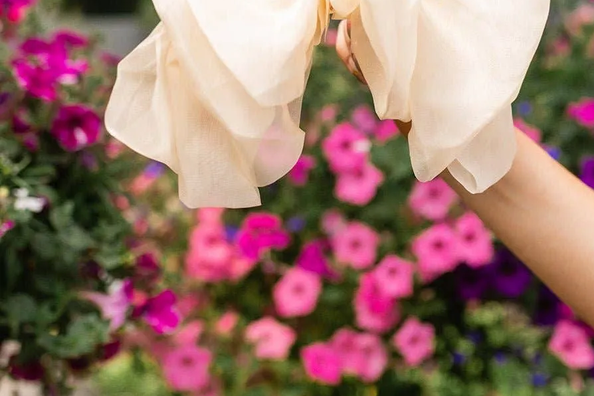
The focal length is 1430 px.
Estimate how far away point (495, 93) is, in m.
0.820
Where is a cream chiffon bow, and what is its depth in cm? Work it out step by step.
Location: (272, 31)
Endpoints: (119, 73), (547, 15)
Apparent span = sqrt((547 - 119)^2 + (73 - 15)^2) = 432 px
Real span ≈ 25.0 cm
Depth = focal length * real span / apparent span = 1430 * 25.0 / 432 = 82.8 cm
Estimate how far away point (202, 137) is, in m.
0.828
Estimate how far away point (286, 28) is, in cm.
80.6
